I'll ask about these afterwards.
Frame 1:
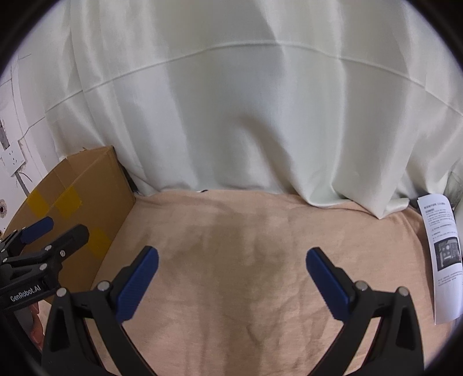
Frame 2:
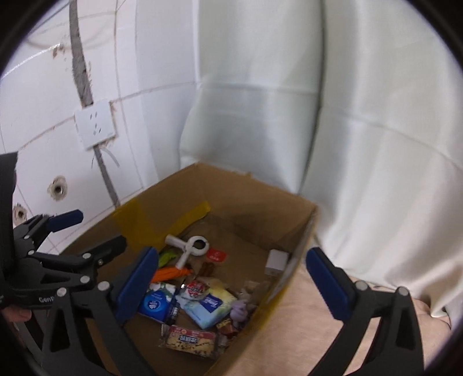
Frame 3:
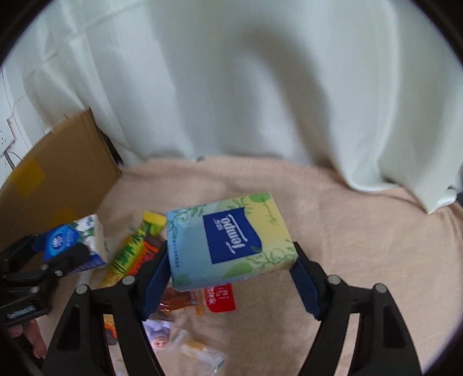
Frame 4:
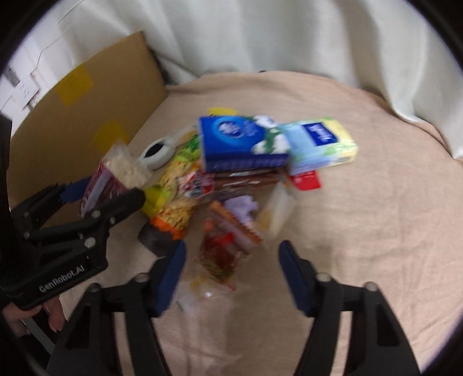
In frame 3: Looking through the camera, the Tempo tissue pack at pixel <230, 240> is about 96 millimeters away.
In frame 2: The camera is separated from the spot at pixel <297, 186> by 239 millimeters.
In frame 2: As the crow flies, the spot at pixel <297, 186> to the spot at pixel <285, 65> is 161 millimeters.
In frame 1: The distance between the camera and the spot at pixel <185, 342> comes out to 170 millimeters.
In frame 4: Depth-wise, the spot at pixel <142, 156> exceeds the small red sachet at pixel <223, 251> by 90 millimeters.
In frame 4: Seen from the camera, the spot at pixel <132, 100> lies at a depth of 222 millimeters.
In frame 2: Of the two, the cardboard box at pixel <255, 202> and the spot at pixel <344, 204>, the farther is the cardboard box at pixel <255, 202>.
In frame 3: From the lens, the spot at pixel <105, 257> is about 125 millimeters away.
